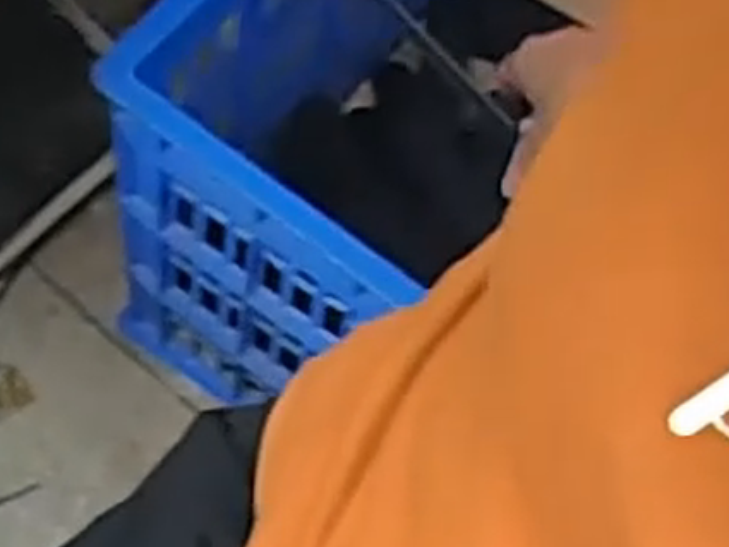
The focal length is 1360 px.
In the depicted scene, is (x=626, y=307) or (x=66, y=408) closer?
(x=626, y=307)

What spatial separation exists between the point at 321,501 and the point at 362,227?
0.701m

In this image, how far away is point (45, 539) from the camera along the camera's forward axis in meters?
1.166

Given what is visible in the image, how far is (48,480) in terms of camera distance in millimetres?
1186

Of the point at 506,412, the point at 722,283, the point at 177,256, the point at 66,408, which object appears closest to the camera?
the point at 722,283

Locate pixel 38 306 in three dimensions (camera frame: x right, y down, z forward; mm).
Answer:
(-305, 31, 1255)

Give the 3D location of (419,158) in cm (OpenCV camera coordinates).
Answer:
(4.7, -10.2, 122.2)

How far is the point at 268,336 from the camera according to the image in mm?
1086

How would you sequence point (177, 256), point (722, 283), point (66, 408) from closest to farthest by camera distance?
1. point (722, 283)
2. point (177, 256)
3. point (66, 408)

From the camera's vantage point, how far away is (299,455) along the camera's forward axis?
18.98 inches

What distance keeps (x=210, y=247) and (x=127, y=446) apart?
263mm

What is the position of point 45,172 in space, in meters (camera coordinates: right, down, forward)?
(-0.296, -0.094, 1.245)

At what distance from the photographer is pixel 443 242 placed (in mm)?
1136

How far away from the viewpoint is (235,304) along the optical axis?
3.547ft

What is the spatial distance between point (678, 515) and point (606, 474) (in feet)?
0.062

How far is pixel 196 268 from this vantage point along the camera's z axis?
3.539 ft

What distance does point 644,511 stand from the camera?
295 mm

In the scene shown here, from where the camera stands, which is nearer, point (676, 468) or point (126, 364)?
point (676, 468)

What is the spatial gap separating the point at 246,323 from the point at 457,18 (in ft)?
1.516

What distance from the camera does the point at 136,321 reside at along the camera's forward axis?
1227 mm

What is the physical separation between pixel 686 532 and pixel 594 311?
49 mm

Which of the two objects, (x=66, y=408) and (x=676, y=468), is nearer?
(x=676, y=468)

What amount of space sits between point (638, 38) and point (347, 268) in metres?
0.593
